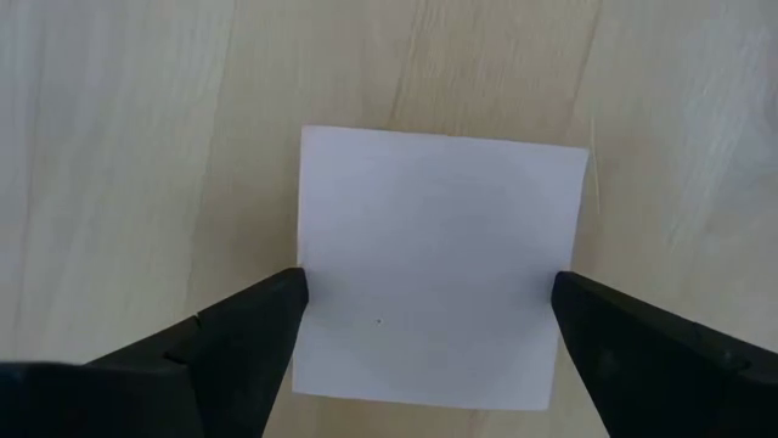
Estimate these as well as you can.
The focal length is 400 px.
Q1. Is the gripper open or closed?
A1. Open, with its fingers apart

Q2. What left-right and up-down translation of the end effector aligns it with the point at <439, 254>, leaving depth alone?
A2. You'd go 0.2 cm right and 1.2 cm up.

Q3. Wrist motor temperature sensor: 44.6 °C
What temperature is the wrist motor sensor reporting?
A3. The wrist motor sensor reports 44.6 °C.

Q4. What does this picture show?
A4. A plain, pale, square paper-like item lies on a light wooden surface, with a dark gripper finger reaching in from each side.

